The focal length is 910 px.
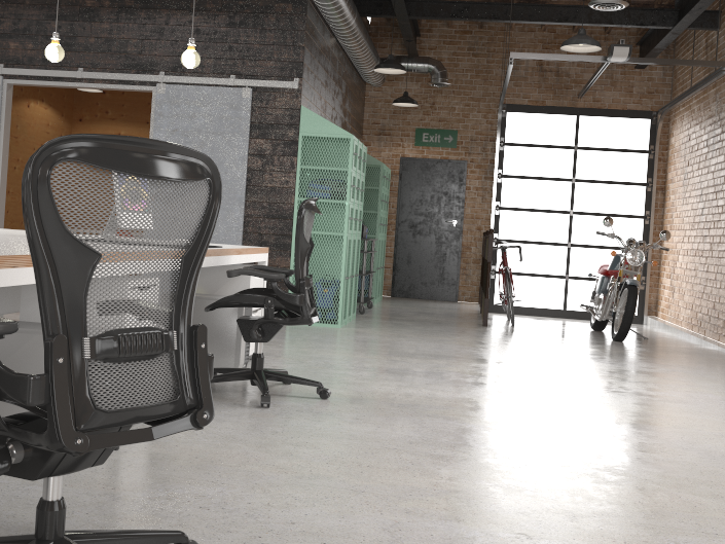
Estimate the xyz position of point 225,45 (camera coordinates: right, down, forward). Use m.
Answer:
(-1.32, -2.19, 8.71)

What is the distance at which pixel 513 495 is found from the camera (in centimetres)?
333

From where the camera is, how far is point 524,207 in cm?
1341

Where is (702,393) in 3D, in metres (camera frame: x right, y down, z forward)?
(2.27, 0.81, 6.13)

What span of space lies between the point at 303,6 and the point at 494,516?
6.56 m

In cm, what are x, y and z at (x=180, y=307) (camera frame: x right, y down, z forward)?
(-45, 9, 223)

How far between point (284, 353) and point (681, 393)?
9.02 ft

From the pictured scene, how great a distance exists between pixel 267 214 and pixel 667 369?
12.7ft

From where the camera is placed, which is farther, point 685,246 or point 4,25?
point 685,246

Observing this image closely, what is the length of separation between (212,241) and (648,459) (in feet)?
18.2

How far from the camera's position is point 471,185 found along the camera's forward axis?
1348cm

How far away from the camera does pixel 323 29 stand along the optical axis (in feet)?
31.4

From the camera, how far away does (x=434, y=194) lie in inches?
531

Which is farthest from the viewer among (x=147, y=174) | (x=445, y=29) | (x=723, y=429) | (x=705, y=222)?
(x=445, y=29)

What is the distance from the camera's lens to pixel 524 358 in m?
7.35

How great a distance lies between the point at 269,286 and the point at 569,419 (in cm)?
438

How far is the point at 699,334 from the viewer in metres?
10.7

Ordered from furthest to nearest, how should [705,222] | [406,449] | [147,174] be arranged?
[705,222] > [406,449] > [147,174]

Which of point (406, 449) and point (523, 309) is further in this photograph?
point (523, 309)

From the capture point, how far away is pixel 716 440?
4.58 meters

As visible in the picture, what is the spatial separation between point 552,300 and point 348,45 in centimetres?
517

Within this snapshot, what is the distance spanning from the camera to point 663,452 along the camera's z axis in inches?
166

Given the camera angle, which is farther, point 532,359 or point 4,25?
point 4,25
